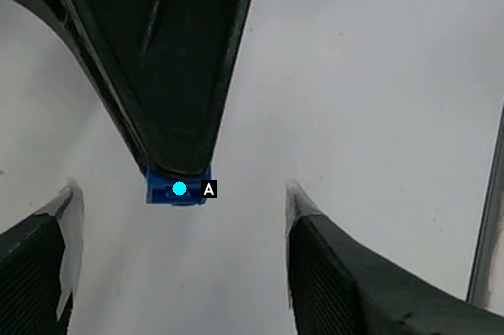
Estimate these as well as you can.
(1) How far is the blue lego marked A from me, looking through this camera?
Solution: Around 0.148 meters.
